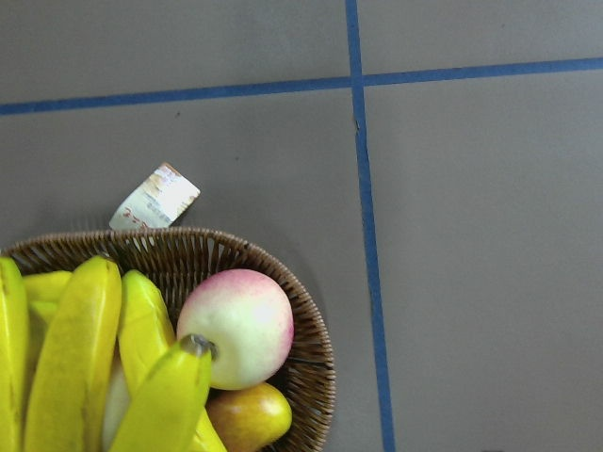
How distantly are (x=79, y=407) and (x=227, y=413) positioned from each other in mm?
96

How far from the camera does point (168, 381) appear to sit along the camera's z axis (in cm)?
22.8

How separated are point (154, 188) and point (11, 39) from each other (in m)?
0.191

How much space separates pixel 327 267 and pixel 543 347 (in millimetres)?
192

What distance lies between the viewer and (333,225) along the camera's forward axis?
374 mm

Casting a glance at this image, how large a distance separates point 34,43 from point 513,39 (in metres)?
0.425

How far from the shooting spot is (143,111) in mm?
383

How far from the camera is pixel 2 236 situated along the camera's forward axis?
0.379 m

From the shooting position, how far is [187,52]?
38.6 cm

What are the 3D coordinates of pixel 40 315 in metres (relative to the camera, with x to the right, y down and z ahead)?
(-0.185, 0.064, 0.306)

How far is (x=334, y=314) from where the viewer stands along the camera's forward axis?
369 mm

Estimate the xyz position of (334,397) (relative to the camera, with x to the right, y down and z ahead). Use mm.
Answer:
(23, 127, 321)

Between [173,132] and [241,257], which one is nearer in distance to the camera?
[241,257]

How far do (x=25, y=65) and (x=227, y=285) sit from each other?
0.282 meters

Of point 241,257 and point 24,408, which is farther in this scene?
point 241,257

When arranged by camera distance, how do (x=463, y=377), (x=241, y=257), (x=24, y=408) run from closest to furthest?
(x=24, y=408) → (x=241, y=257) → (x=463, y=377)

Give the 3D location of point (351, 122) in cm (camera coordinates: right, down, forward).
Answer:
(4.3, -8.9, 37.9)

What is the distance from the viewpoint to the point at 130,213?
369 millimetres

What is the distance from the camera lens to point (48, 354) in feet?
0.901

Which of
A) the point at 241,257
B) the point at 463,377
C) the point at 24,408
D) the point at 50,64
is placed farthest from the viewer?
the point at 50,64

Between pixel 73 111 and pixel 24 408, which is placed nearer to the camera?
pixel 24 408

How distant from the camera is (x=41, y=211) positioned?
379mm

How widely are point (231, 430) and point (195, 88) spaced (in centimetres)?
28.0
